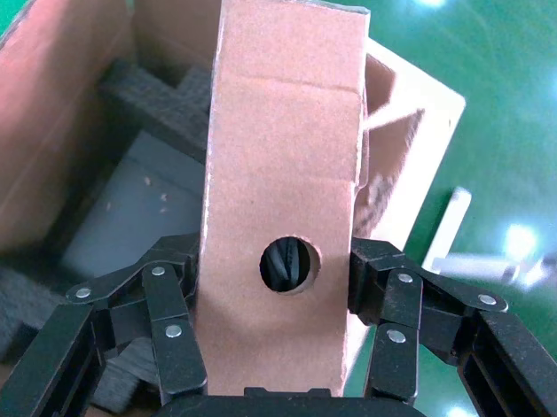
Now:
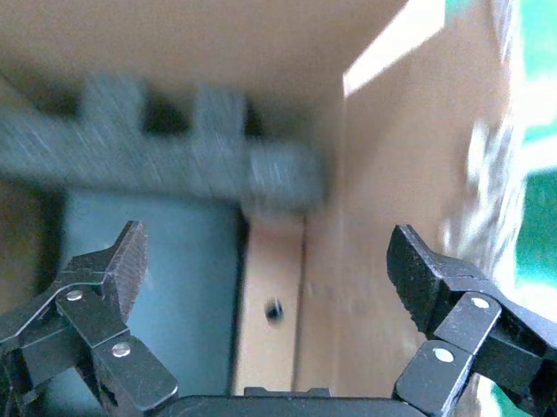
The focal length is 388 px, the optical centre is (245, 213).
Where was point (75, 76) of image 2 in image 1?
[182, 60]
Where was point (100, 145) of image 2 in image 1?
[180, 107]
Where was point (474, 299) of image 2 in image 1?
on the gripper
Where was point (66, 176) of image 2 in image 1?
[153, 116]
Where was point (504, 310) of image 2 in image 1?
on the gripper
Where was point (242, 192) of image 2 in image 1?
hidden
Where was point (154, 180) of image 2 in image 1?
[203, 142]
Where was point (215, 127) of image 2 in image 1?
hidden
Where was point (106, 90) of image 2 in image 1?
[197, 77]
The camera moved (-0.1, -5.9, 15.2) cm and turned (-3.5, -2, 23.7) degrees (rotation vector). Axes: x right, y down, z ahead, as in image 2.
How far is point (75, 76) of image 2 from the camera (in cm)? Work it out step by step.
Same point in image 1: (182, 60)
Lens distortion: small
With the camera's turn undone = (182, 60) rotated by (3.5, 2, -23.7) degrees = (132, 70)
Parallax in x = 132 − 75 = 57 px
Pixels from centre = 132 − 245 = -113 px
Depth = (focal length × move right − pixels from centre × move ahead) / parallax = (388 × (-0.1) − (-113) × 15.2) / 57 = (-38.8 − (-1717.6)) / 57 = 1678.8 / 57 = 29.5 cm
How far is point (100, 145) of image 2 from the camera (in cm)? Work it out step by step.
Same point in image 1: (180, 107)
Lens distortion: small
With the camera's turn undone = (180, 107) rotated by (3.5, 2, -23.7) degrees = (150, 116)
Parallax in x = 150 − 100 = 50 px
Pixels from centre = 150 − 245 = -95 px
Depth = (focal length × move right − pixels from centre × move ahead) / parallax = (388 × (-0.1) − (-95) × 15.2) / 50 = (-38.8 − (-1444)) / 50 = 1405.2 / 50 = 28.1 cm
